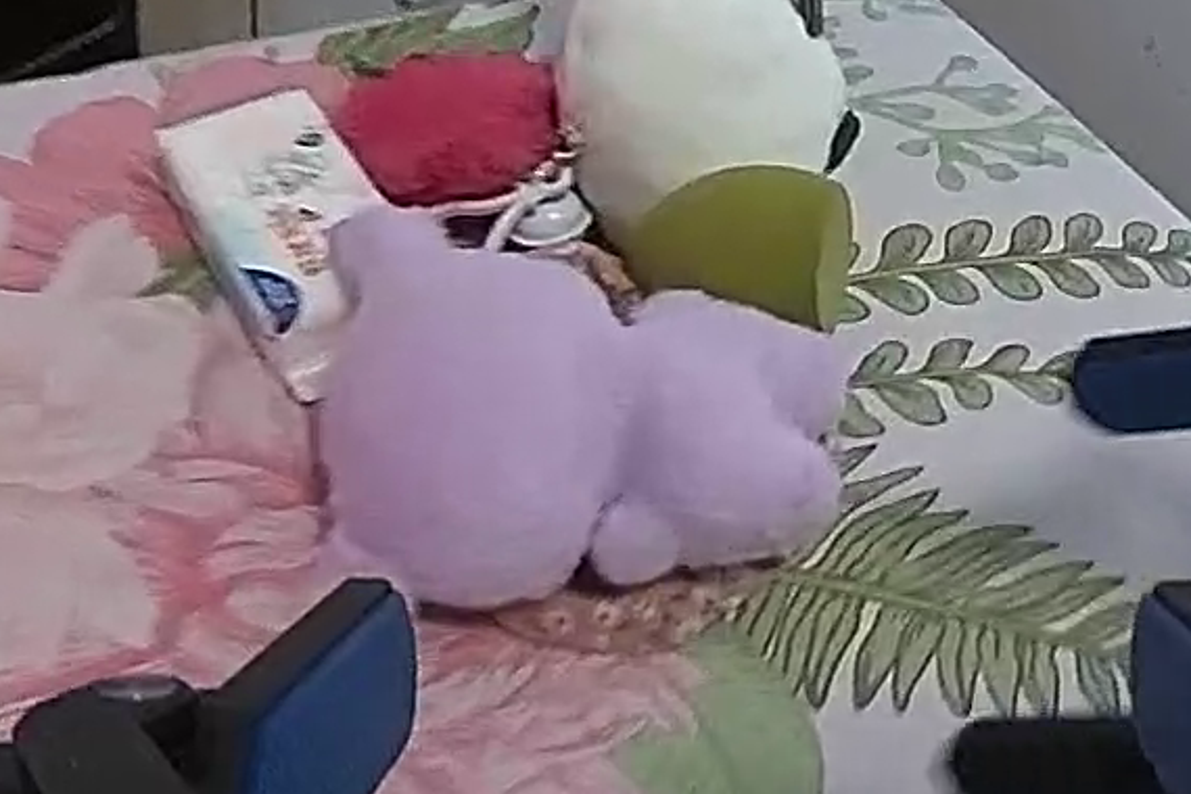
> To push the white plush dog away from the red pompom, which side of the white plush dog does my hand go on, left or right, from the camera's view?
left
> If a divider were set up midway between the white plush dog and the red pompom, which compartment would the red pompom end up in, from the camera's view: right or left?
left
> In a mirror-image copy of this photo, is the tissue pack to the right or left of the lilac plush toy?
right
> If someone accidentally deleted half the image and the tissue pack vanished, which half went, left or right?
left
